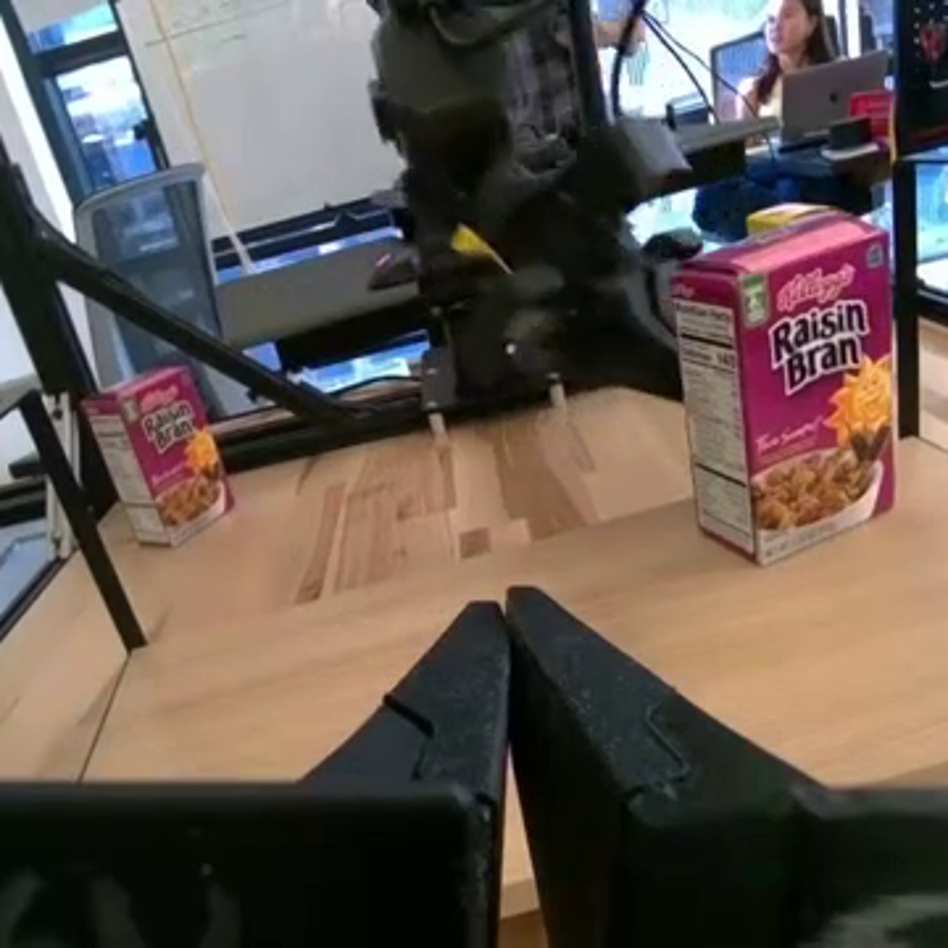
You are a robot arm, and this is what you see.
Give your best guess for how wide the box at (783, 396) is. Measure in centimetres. 8.0 centimeters
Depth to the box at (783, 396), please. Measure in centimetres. 33.3 centimeters
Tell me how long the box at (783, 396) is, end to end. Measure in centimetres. 13.5 centimeters
